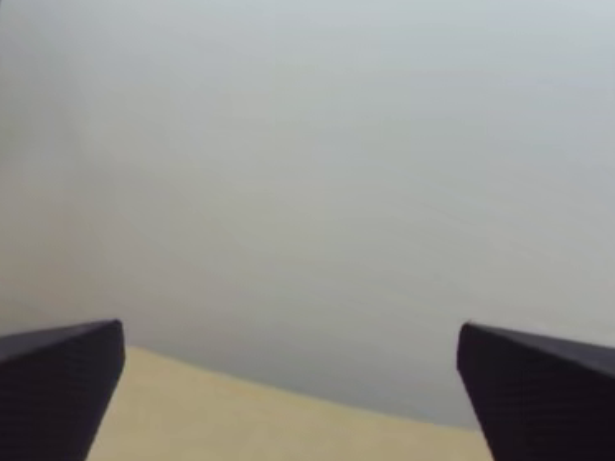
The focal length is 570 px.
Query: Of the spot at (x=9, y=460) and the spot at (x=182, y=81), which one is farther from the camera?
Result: Checking the spot at (x=182, y=81) against the spot at (x=9, y=460), the farther from the camera turns out to be the spot at (x=182, y=81).
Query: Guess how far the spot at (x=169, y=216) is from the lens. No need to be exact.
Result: Measured from the camera, the spot at (x=169, y=216) is 704 millimetres away.
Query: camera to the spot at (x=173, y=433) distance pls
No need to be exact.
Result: From where the picture was taken, the spot at (x=173, y=433) is about 401 millimetres away.
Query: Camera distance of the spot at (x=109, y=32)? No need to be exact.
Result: Measured from the camera, the spot at (x=109, y=32) is 696 millimetres away.
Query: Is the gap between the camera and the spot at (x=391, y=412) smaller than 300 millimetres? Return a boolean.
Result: false
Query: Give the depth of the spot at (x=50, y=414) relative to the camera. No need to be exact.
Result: The spot at (x=50, y=414) is at a depth of 78 millimetres.
